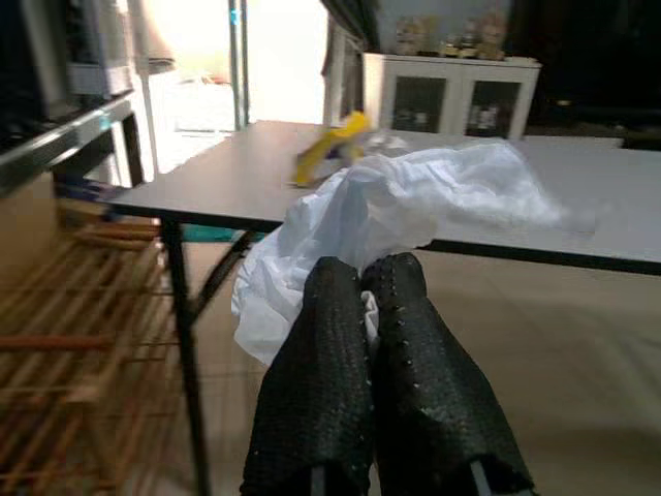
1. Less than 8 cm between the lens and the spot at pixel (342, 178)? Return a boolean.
false
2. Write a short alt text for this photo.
Black gripper holding thin white material near a table
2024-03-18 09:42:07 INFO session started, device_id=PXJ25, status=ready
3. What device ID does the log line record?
PXJ25
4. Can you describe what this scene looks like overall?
Two black, textured gripper fingers hold a piece of thin white material in front of a pale table with dark edges and legs. Something yellow lies on the table, and a wooden slatted rack stands to the left. Behind the table are a white cabinet with dark door panels and a bright opening to the outside.
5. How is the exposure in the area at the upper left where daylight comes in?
Overexposed, nearly washed out
